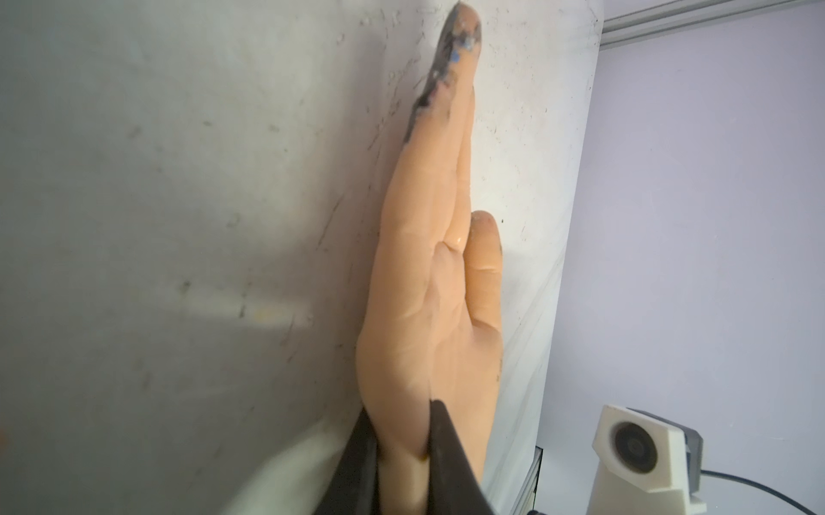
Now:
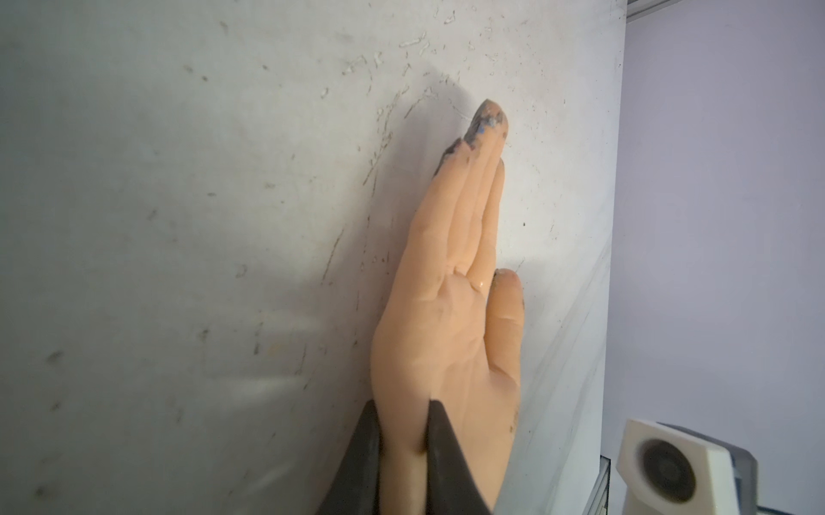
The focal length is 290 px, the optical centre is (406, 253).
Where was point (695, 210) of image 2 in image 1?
[636, 230]
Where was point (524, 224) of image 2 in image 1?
[502, 221]
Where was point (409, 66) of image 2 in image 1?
[423, 35]
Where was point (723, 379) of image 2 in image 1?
[643, 380]
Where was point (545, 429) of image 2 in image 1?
[498, 418]
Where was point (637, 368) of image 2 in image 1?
[574, 368]
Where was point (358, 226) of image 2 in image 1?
[359, 193]
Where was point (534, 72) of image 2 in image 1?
[526, 75]
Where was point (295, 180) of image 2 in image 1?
[301, 129]
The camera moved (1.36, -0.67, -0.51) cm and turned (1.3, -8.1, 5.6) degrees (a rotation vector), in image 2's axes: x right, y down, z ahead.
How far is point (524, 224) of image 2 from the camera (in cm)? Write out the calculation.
In image 1: (502, 221)
Lens distortion: small
Corrected for the turn = (502, 221) rotated by (-1.3, 8.1, -5.6) degrees = (546, 214)
Disparity in x = 546 - 524 = 22 px
Pixels from centre = 546 - 406 = 140 px
Depth = (focal length * move right - pixels from centre * move ahead) / disparity = (290 * 1.36 - 140 * (-0.51)) / 22 = (394.4 - (-71.4)) / 22 = 465.8 / 22 = 21.2 cm
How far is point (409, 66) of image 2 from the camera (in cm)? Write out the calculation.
In image 1: (423, 35)
Lens distortion: small, but non-square pixels can throw off triangulation
Depth by eye ≈ 11.8 cm
